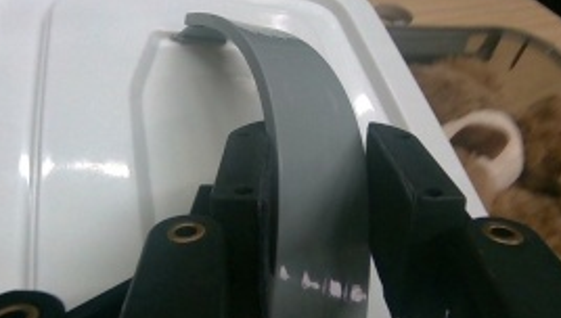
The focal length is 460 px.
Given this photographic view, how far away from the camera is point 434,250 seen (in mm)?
74

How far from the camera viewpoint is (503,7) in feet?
2.033

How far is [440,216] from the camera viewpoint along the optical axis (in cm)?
7.3

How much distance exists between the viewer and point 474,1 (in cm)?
62.1
